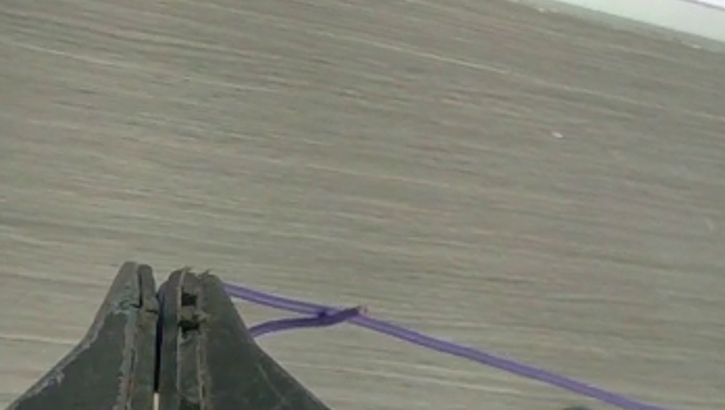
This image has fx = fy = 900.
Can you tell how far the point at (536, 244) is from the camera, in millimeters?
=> 511 mm
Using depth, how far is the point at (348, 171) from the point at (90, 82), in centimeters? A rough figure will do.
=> 14 cm
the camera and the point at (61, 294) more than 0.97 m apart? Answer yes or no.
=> No
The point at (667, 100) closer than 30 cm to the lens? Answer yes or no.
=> No
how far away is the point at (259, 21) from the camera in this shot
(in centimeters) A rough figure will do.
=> 46 cm
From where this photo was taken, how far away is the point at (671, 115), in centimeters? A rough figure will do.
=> 56 cm
